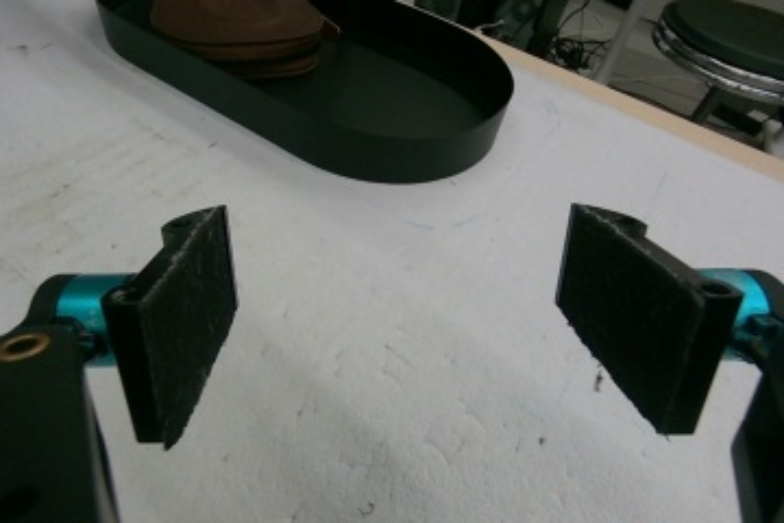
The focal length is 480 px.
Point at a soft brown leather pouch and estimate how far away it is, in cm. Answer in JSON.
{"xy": [255, 35], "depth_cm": 28.6}
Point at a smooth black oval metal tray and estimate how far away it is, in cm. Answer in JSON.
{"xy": [388, 116], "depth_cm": 29.6}
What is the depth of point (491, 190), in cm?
25.9
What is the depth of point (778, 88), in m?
0.745
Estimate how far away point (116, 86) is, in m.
0.285
